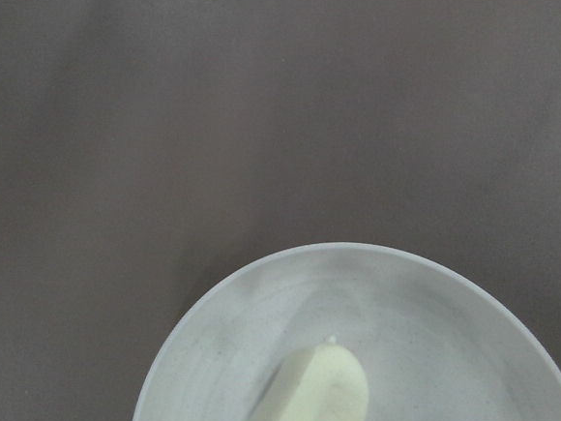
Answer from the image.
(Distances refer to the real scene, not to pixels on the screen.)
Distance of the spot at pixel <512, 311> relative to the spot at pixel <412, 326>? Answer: about 46 mm
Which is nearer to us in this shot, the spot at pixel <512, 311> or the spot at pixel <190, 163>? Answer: the spot at pixel <512, 311>
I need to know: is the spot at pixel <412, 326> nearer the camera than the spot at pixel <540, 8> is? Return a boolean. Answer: true
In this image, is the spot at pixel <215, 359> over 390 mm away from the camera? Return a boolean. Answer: false
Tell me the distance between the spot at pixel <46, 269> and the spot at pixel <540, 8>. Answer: about 318 mm
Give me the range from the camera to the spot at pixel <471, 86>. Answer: about 238 mm
